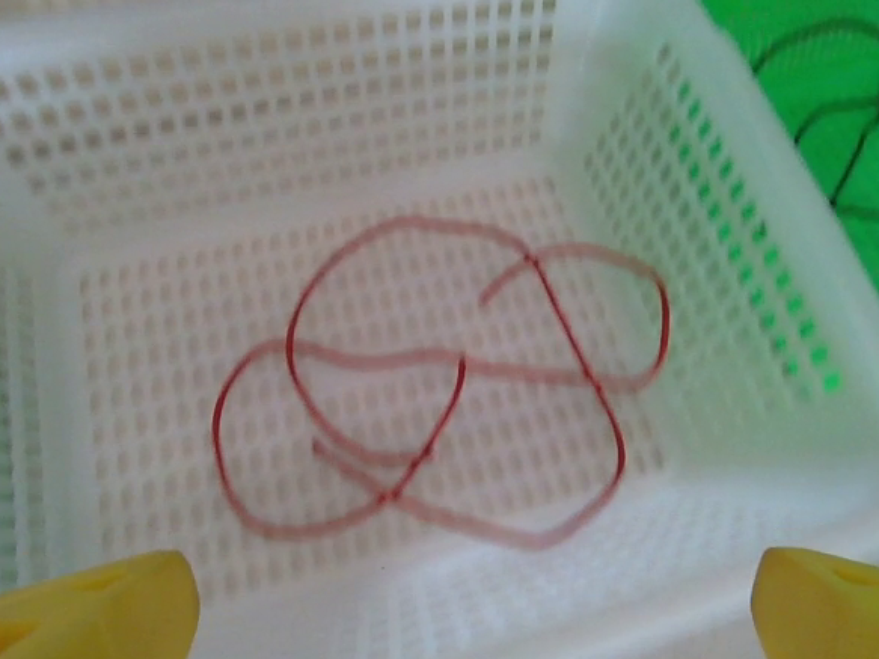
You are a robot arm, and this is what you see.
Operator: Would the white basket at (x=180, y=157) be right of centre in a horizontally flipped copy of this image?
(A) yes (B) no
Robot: (A) yes
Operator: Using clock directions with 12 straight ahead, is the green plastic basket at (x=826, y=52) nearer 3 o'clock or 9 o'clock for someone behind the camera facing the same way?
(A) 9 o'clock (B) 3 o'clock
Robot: (B) 3 o'clock
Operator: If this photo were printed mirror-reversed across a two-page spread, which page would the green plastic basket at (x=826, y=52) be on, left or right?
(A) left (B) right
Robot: (A) left
